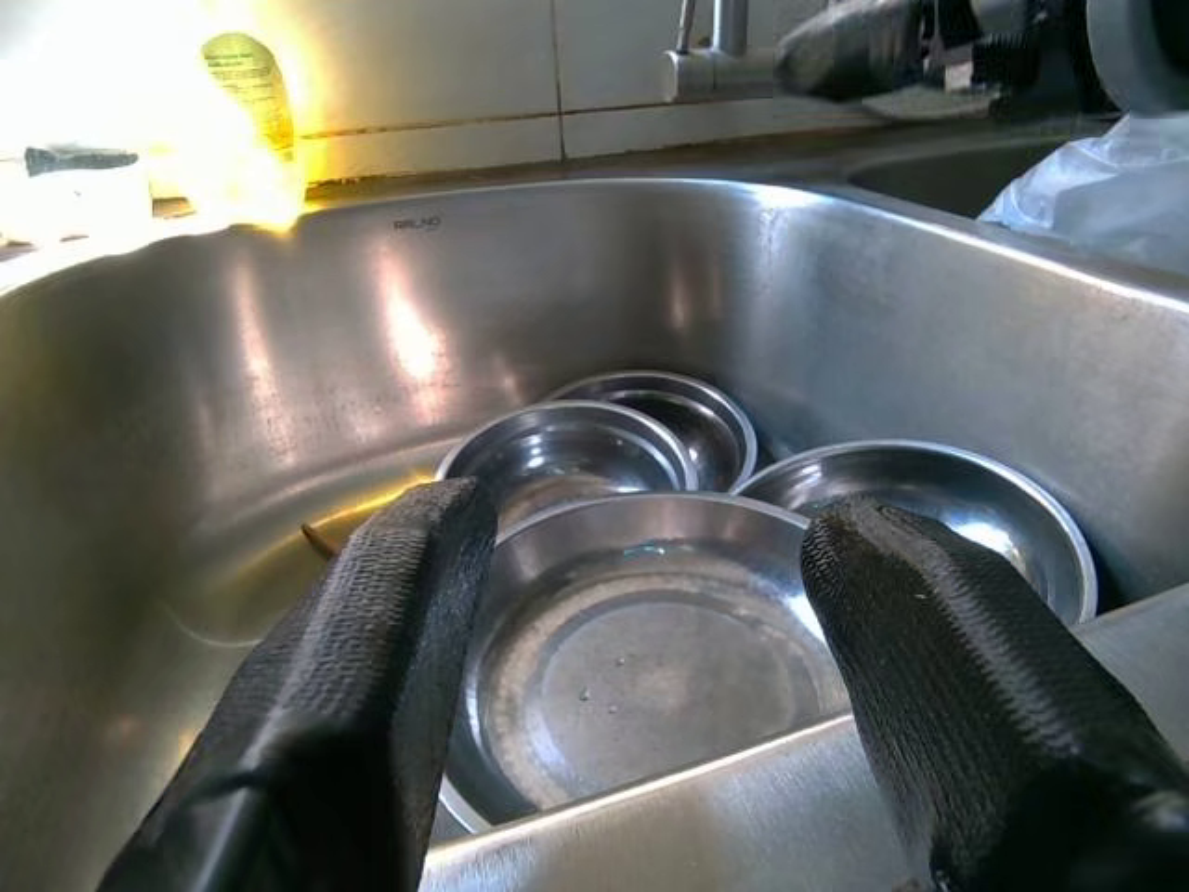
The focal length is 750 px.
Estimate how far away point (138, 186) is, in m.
0.442
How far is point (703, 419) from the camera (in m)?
0.536
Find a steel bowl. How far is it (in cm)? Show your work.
Position in the image: (985, 500)
Edge pixels: (804, 453), (1093, 567)
Size in the image = sqrt((1093 - 804)**2 + (567 - 453)**2) = 311 px
Actual size ~ 13.3 cm
Depth = focal length * actual size / size in the image = 750 * 13.3 / 311 = 32.1 cm
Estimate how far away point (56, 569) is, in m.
0.331
